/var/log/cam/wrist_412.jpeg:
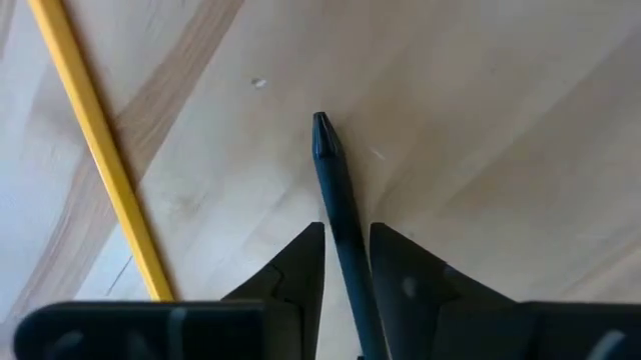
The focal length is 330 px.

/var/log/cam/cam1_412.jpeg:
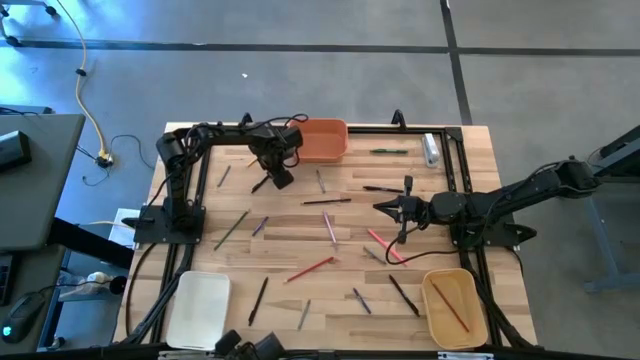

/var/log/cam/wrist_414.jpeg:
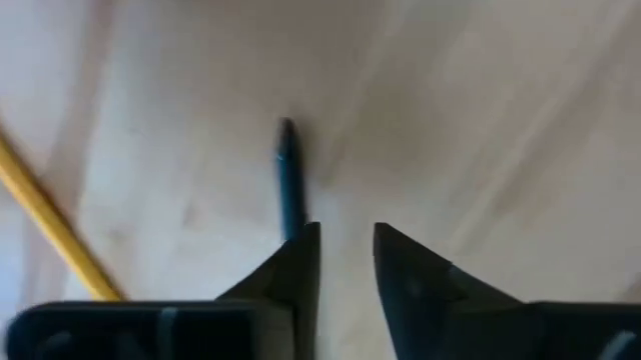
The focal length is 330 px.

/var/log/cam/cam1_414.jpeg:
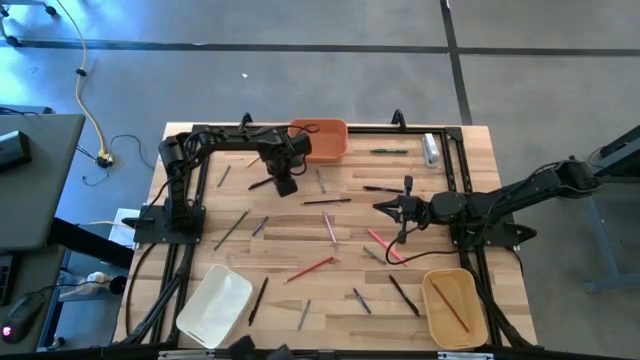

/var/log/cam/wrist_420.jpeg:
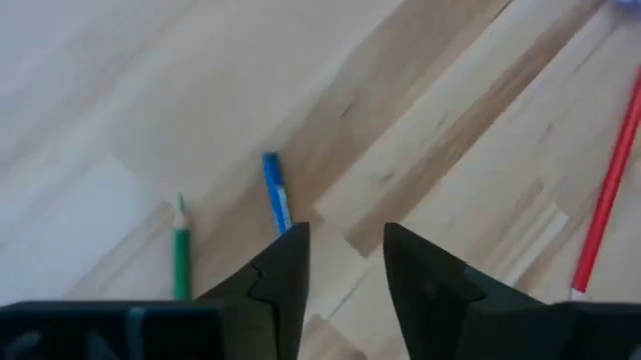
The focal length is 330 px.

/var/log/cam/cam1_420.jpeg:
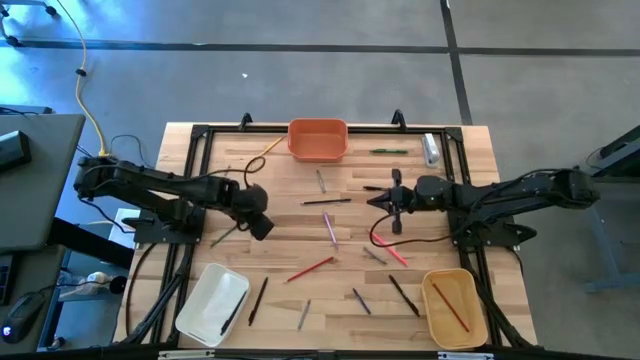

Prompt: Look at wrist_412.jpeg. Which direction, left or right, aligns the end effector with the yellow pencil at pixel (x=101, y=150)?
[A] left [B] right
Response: A

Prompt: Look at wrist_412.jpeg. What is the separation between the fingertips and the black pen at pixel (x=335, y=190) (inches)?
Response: 0.8 in

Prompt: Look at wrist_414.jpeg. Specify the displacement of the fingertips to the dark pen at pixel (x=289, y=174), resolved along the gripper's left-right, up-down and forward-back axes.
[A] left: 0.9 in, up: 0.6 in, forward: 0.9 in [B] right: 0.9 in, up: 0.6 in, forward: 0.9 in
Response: A

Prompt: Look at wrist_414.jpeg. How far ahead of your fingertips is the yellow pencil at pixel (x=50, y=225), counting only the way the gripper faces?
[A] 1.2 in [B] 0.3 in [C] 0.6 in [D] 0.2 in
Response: A

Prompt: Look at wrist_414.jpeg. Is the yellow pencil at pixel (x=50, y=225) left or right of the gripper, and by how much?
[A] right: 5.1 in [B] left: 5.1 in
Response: B

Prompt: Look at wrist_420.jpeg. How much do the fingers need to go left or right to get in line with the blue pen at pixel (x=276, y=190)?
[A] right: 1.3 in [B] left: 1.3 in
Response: B

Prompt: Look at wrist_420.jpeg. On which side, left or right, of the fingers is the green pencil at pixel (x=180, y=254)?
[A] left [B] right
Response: A

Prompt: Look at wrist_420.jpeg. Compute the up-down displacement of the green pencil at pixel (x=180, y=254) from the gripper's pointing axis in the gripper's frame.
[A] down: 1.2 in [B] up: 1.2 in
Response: A

